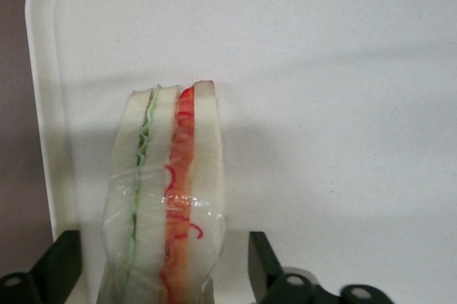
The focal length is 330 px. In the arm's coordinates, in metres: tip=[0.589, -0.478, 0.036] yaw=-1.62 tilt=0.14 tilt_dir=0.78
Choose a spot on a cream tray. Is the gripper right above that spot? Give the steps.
Cream tray: at (323, 55)
Spot straight below the gripper: (166, 238)
Offset right in the image ~ 0.084 m
Offset up in the image ~ 0.093 m
Image right, in the arm's axes = (cos(yaw), sin(yaw)) = (cos(-1.62), sin(-1.62)) = (-0.049, -0.999)
Image up, in the arm's axes = (-sin(yaw), cos(yaw)) = (0.999, -0.049)
Move = offset right * image right + offset up * image up = 0.084 * (-0.049, -0.999) + 0.093 * (0.999, -0.049) = (0.089, -0.088) m
New position = tip + move = (0.589, -0.478) + (0.089, -0.088) = (0.678, -0.566) m
Distance to move = sqrt(0.089**2 + (-0.088)**2) = 0.125 m
Lined up (within 0.02 m)? 0.125 >= 0.02, so no
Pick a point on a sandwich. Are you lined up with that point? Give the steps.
Sandwich: at (164, 207)
Spot straight below the gripper: (166, 238)
Offset right in the image ~ 0.004 m
Offset up in the image ~ 0.024 m
Image right, in the arm's axes = (cos(yaw), sin(yaw)) = (cos(-1.62), sin(-1.62)) = (-0.049, -0.999)
Image up, in the arm's axes = (-sin(yaw), cos(yaw)) = (0.999, -0.049)
Move = offset right * image right + offset up * image up = 0.004 * (-0.049, -0.999) + 0.024 * (0.999, -0.049) = (0.024, -0.005) m
New position = tip + move = (0.589, -0.478) + (0.024, -0.005) = (0.613, -0.483) m
Distance to move = sqrt(0.024**2 + (-0.005)**2) = 0.025 m
Lined up (within 0.02 m)? 0.025 >= 0.02, so no
